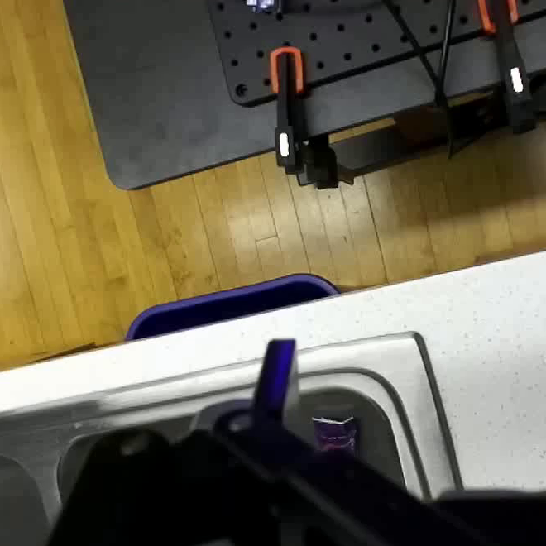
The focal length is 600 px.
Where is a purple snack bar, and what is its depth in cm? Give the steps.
Location: (335, 431)
Edge pixels: (315, 435), (356, 435)
Apparent size = 356 - 315 = 41 px
True size ≈ 4.7 cm
Distance = focal length * true size / apparent size = 600 * 4.7 / 41 = 68.8 cm
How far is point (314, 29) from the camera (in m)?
0.54
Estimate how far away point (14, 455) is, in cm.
62.9
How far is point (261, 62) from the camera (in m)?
0.55
